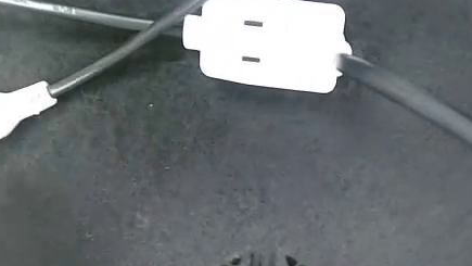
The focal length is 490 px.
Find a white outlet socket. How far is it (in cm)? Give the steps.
Location: (267, 41)
Edges: (183, 31), (352, 51)
Size in the image = √((352 − 183)² + (51 − 31)²) = 170 px
Physical size ≈ 6.1 cm
Depth = focal length × physical size ÷ size in the image = 490 × 6.1 ÷ 170 = 17.6 cm
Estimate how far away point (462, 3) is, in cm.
17.8
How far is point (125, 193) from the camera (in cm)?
21.0
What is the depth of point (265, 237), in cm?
21.6
